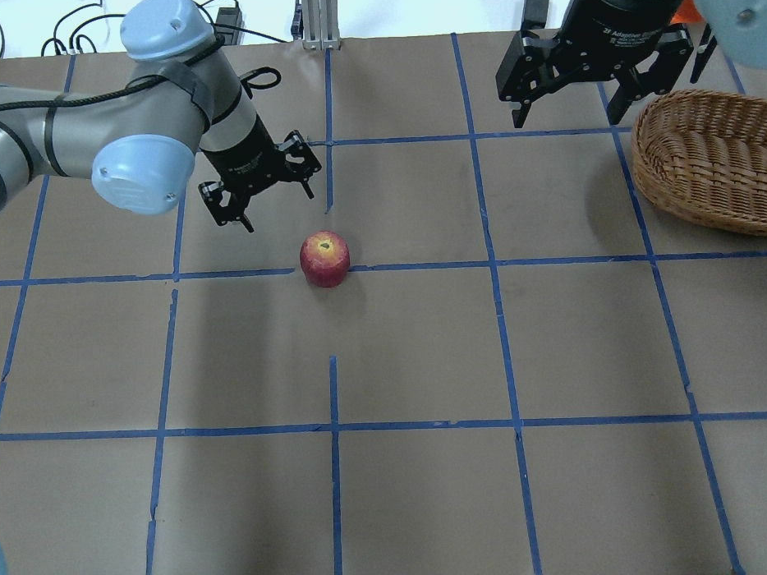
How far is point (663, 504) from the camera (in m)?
0.72
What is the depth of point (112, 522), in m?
0.75
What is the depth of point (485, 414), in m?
0.78
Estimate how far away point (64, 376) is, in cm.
83.6
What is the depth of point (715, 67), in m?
0.99
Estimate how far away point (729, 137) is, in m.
0.92
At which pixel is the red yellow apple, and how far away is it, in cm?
(324, 255), 83.1 cm
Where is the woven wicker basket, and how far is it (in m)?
(748, 164), 0.900 m
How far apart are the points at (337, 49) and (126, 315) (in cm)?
60.5
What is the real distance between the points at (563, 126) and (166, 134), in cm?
74.3
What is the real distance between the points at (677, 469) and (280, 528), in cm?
51.8
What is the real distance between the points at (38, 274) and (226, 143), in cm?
47.8
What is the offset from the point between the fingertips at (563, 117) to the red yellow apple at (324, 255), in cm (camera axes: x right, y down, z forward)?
-23.3, 12.5, 26.4
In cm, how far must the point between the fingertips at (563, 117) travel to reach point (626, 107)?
5.5
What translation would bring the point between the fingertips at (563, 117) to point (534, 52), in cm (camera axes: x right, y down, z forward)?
-6.4, -2.7, -9.2
